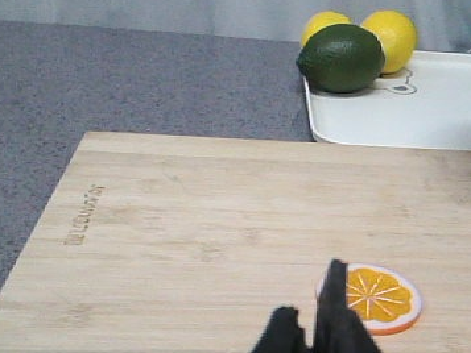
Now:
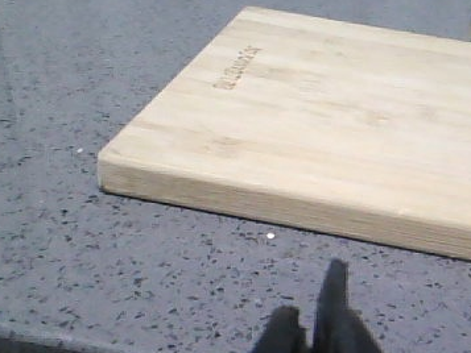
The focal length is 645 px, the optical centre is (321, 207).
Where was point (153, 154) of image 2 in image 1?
[19, 337]
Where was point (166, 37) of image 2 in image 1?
[15, 175]
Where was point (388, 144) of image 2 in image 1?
[218, 279]
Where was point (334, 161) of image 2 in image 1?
[174, 309]
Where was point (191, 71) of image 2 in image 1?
[43, 229]
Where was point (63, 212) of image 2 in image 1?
out of view
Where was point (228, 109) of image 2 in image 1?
[80, 269]
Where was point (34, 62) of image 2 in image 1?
out of view
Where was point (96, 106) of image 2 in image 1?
out of view
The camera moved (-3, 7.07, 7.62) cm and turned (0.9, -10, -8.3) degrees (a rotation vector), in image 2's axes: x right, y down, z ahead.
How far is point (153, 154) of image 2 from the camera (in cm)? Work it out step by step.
Match in image 1: (19, 337)
Lens distortion: small
Corrected for the turn = (19, 337) rotated by (-0.9, 10, 8.3) degrees = (131, 304)
Shift in y = 304 - 154 = 150 px
Pixels from centre = 304 - 207 = 97 px
Depth = (focal length * move down - pixels from centre * move ahead) / shift = (645 * 7.07 - 97 * 7.62) / 150 = (4560.15 - 739.14) / 150 = 3821.01 / 150 = 25.5 cm
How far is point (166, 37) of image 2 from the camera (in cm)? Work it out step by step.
Match in image 1: (15, 175)
Lens distortion: small
Corrected for the turn = (15, 175) rotated by (-0.9, 10, 8.3) degrees = (150, 154)
Shift in y = 154 - 37 = 117 px
Pixels from centre = 154 - 207 = -53 px
Depth = (focal length * move down - pixels from centre * move ahead) / shift = (645 * 7.07 - (-53) * 7.62) / 117 = (4560.15 - (-403.86)) / 117 = 4964.01 / 117 = 42.4 cm
